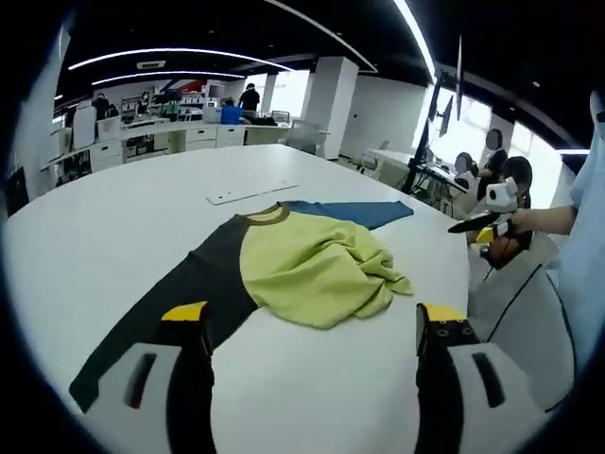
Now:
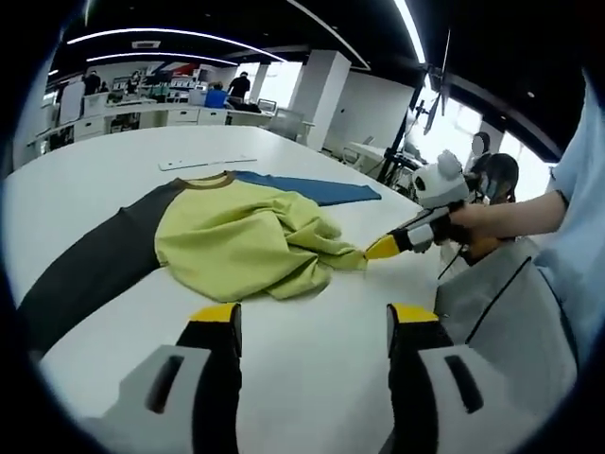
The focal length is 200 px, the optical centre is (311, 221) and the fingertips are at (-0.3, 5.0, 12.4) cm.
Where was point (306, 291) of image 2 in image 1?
[380, 309]
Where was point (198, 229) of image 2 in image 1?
[283, 269]
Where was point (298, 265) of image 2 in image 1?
[374, 290]
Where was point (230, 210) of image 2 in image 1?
[303, 247]
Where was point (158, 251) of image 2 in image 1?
[252, 294]
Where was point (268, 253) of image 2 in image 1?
[353, 284]
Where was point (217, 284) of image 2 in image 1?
[317, 315]
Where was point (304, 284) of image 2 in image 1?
[379, 303]
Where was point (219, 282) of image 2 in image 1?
[318, 313]
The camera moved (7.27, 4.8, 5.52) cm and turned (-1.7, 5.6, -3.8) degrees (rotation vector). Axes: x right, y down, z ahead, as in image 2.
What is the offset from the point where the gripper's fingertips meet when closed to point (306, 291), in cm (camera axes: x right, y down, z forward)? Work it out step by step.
Match in image 1: (380, 309)
Lens distortion: too large to triangulate
Depth by eye ≈ 22.1 cm
Right of the camera ≈ -0.6 cm
Down from the camera ≈ 8.0 cm
From the fingertips = (right, down, depth) - fingertips = (-0.6, 8.0, 22.1) - (-0.3, 5.0, 12.4) = (-0.3, 3.0, 9.7) cm
Would closing now pinch that exact spot? no
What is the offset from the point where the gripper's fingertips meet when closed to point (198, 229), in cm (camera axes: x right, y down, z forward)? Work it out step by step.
Match in image 1: (283, 269)
Lens distortion: too large to triangulate
Depth by eye ≈ 23.6 cm
Right of the camera ≈ -15.2 cm
Down from the camera ≈ 1.0 cm
From the fingertips = (right, down, depth) - fingertips = (-15.2, 1.0, 23.6) - (-0.3, 5.0, 12.4) = (-14.9, -4.0, 11.2) cm
Would closing now pinch that exact spot? no
